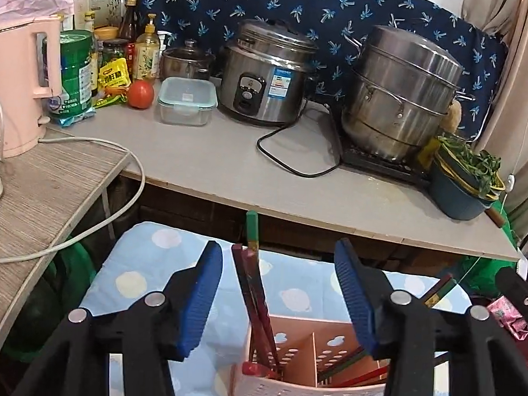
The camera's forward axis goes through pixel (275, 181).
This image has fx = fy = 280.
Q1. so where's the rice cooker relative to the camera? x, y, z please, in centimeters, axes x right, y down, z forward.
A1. -3.4, -24.3, 64.9

